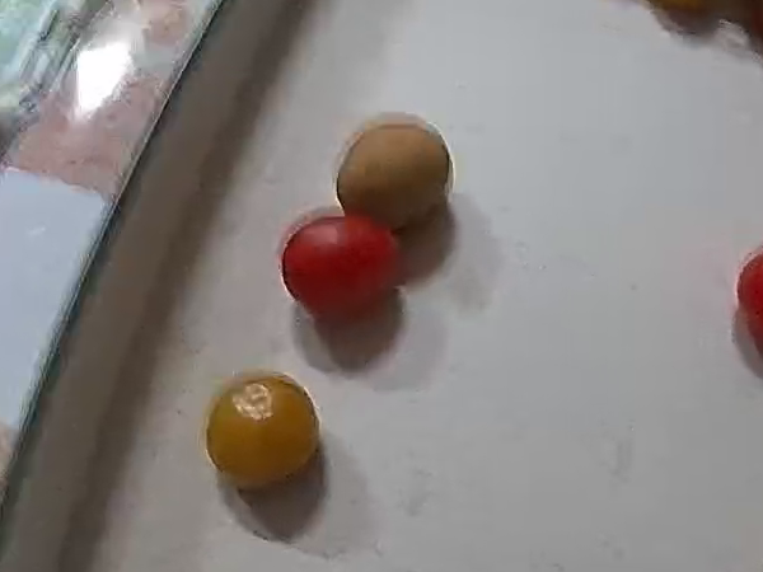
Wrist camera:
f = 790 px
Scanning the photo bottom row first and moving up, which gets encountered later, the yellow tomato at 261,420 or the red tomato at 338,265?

the red tomato

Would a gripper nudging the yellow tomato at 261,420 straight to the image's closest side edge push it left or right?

left

